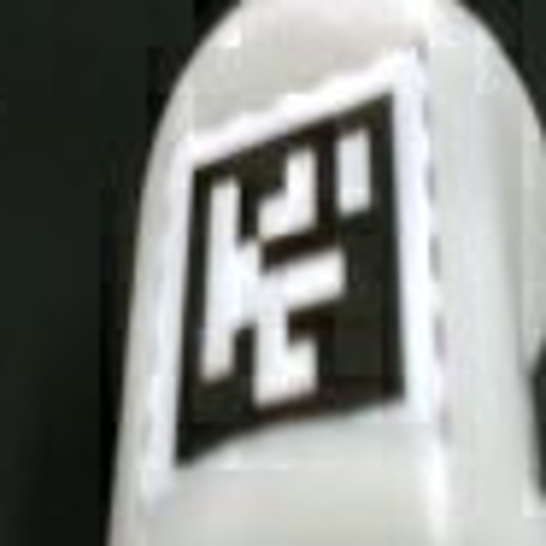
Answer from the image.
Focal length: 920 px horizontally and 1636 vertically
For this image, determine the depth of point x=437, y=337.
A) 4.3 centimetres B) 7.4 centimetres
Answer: B) 7.4 centimetres
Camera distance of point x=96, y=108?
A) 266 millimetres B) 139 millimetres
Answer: B) 139 millimetres
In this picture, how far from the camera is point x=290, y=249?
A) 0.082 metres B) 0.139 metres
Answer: A) 0.082 metres
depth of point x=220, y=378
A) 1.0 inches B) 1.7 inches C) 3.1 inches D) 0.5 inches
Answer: C) 3.1 inches
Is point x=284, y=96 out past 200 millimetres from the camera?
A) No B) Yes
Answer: A) No
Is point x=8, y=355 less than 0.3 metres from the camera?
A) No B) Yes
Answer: B) Yes
